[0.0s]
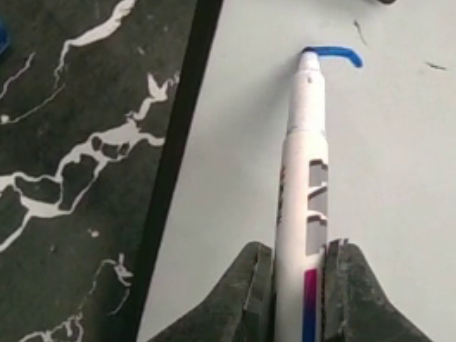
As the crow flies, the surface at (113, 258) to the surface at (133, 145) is 5.0 centimetres.
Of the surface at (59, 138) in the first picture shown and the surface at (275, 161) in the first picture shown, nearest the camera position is the surface at (275, 161) in the first picture shown.
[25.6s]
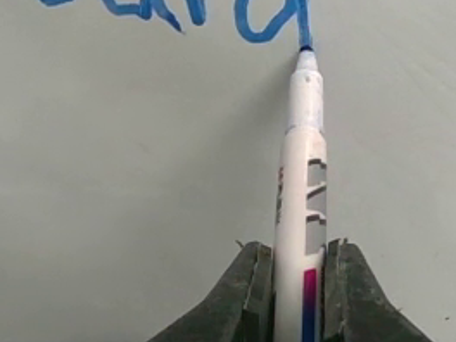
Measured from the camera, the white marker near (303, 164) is 15.3 centimetres away.
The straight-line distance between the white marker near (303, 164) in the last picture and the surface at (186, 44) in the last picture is 5.1 centimetres.
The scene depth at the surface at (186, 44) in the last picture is 18.6 centimetres.
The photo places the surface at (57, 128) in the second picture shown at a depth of 20.5 centimetres.
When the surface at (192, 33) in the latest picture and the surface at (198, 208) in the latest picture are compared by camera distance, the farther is the surface at (198, 208) in the latest picture.
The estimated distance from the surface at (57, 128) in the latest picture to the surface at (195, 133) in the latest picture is 3.6 centimetres.
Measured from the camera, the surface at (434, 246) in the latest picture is 22.9 centimetres away.
